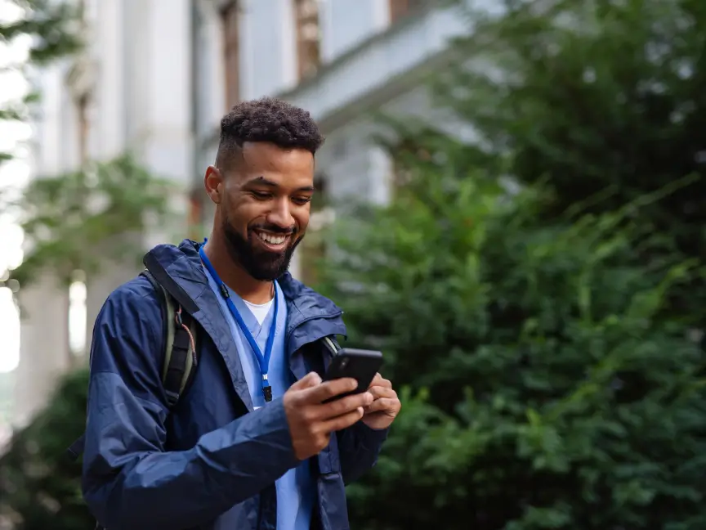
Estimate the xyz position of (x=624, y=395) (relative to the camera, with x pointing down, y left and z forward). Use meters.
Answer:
(0.82, -1.70, 5.88)

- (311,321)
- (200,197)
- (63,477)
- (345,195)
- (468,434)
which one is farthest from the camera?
(200,197)

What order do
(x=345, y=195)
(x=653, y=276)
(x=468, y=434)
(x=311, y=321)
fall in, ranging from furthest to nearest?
1. (x=345, y=195)
2. (x=653, y=276)
3. (x=468, y=434)
4. (x=311, y=321)

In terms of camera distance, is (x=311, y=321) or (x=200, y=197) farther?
(x=200, y=197)

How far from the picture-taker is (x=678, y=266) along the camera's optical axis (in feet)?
19.8

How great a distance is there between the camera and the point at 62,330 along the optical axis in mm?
29766

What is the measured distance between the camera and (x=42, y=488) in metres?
9.67

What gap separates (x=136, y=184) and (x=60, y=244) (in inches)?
74.9

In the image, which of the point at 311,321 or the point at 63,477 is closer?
the point at 311,321

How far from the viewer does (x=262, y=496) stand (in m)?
2.06

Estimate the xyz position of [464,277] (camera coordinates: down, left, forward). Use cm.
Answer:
(8, -68, 570)

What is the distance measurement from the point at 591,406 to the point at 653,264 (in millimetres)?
1438

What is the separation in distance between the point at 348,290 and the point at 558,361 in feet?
4.94

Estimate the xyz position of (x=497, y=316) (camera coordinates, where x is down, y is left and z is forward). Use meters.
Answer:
(0.34, -0.94, 6.10)

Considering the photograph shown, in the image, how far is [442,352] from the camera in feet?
19.2

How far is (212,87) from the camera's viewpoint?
19.6 m

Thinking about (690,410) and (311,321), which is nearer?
(311,321)

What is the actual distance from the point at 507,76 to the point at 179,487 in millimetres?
6282

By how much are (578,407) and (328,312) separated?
325 centimetres

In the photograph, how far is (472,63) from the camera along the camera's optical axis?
1042 cm

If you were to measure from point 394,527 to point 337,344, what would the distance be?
3538 millimetres

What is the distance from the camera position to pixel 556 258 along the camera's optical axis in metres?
5.88

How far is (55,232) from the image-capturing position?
1616 centimetres
